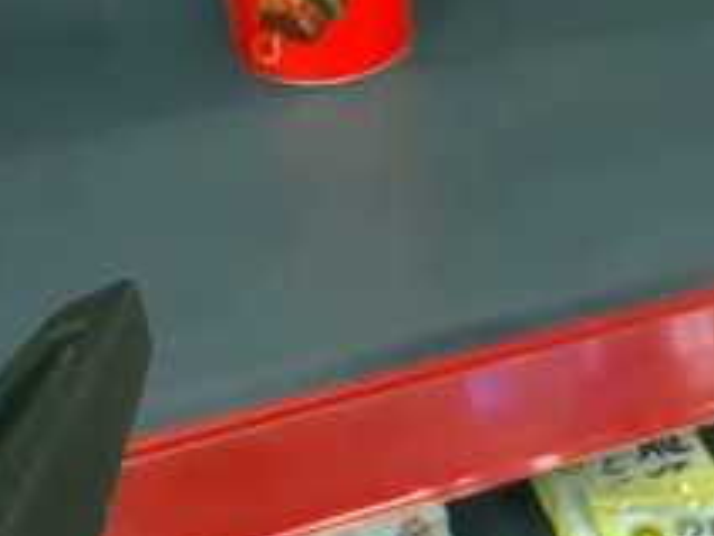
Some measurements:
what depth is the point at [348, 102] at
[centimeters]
41.1 cm
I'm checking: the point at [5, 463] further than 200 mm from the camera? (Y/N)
N
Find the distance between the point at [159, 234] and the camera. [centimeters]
36.0 cm
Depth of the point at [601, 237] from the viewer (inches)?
13.2 in
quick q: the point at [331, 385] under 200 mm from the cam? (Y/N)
N
